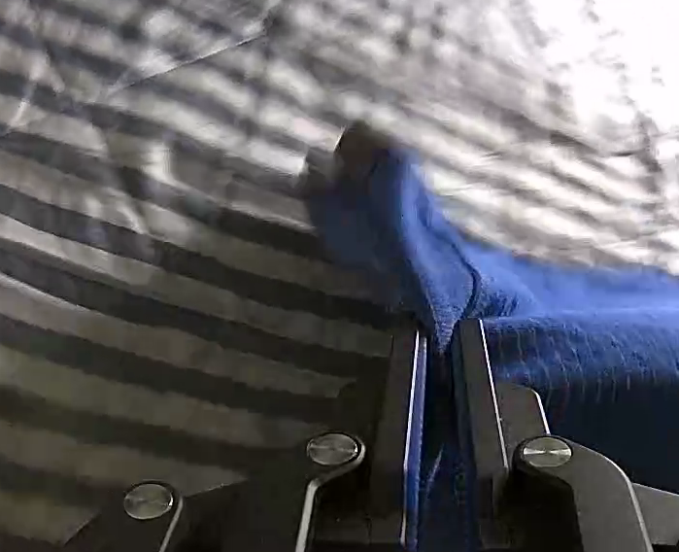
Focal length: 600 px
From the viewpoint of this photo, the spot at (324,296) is 9.4 inches away.
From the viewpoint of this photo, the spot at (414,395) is 3.7 inches away.
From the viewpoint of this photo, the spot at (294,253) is 9.4 inches away.
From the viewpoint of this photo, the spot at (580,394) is 5.1 inches away.
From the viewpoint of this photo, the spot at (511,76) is 13.6 inches away.
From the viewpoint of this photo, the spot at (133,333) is 7.8 inches away.
